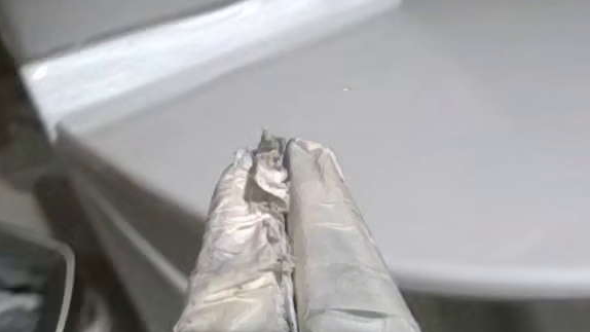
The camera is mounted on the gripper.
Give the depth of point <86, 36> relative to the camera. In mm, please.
616 mm.
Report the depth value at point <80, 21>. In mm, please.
598 mm.
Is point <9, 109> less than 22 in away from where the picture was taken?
No.
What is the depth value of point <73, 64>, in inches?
24 in.
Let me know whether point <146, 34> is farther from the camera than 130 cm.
No.
